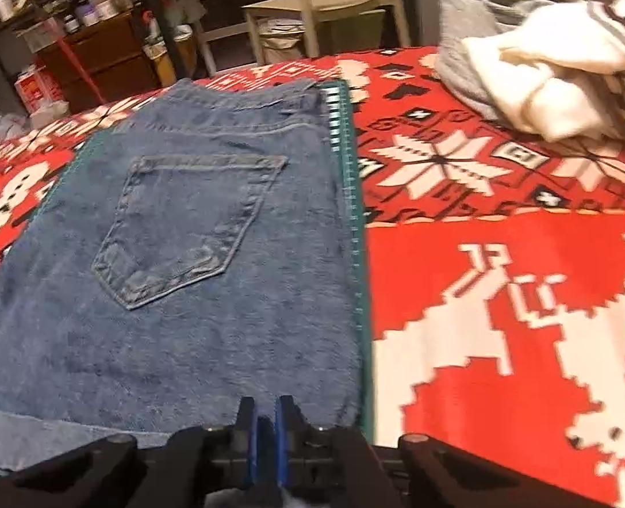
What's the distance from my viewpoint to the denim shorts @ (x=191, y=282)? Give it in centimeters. Looks like 21.9 cm.
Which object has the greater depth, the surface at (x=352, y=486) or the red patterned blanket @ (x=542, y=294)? The red patterned blanket @ (x=542, y=294) is more distant.
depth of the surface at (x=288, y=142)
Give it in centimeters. Depth: 29.2 cm.
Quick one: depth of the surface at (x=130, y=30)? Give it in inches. It's about 58.5 in away.
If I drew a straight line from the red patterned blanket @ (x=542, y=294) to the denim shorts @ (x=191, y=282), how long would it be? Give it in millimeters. About 185 mm.
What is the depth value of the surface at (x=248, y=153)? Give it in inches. The surface at (x=248, y=153) sits about 11.5 in away.
